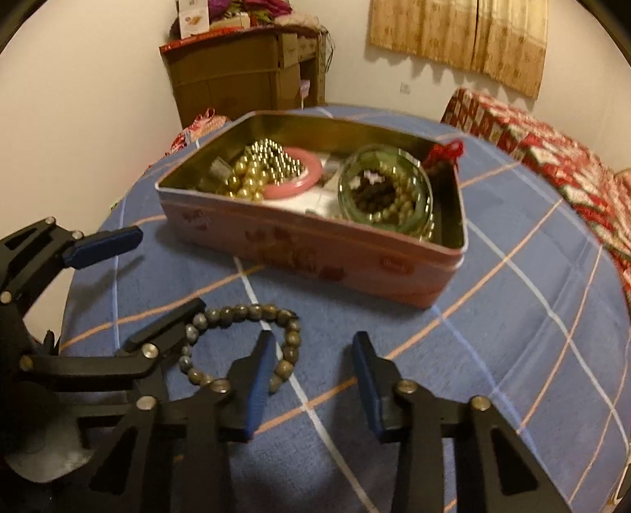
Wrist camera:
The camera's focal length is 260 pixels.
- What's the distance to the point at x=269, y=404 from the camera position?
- 10.7 centimeters
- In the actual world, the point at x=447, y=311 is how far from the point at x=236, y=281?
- 13.4 centimeters
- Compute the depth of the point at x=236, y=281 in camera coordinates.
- 15.5 centimeters
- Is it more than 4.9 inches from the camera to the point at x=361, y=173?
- yes
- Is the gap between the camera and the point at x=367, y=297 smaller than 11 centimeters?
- no
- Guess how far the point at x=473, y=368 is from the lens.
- 11.5 centimeters
